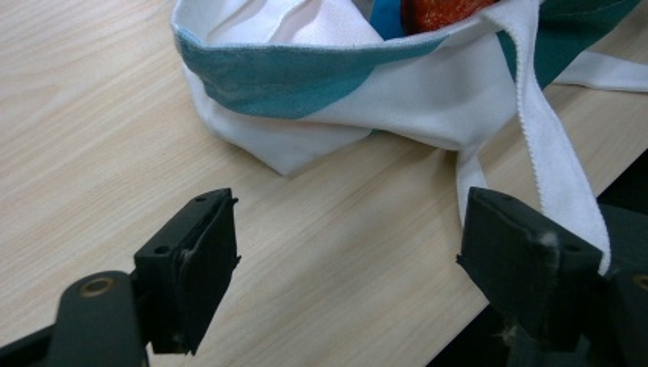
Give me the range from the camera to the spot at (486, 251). 0.087 m
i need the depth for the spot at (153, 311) 0.068 m
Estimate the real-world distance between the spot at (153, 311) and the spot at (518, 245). 0.080 m
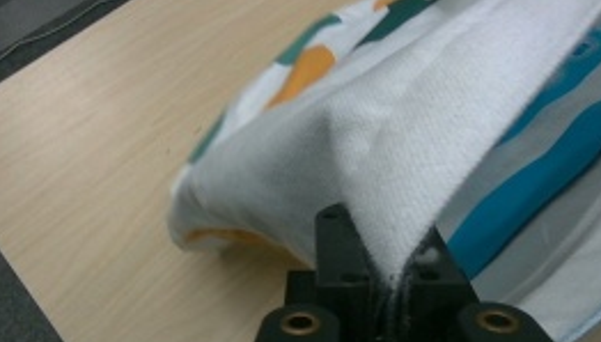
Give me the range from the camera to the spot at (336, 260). 0.085 m
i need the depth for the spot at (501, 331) 0.067 m
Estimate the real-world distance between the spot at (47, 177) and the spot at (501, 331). 0.463 m
